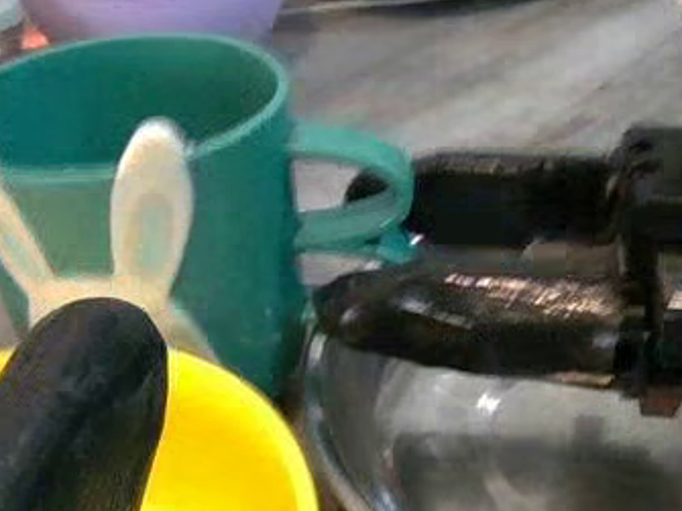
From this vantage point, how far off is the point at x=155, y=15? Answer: approx. 363 millimetres
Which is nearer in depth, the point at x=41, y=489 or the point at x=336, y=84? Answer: the point at x=41, y=489
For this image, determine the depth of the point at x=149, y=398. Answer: approx. 90 millimetres
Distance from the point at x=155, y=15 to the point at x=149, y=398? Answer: approx. 303 millimetres
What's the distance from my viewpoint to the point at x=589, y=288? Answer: approx. 167 millimetres
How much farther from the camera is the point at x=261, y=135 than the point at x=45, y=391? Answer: approx. 99 millimetres
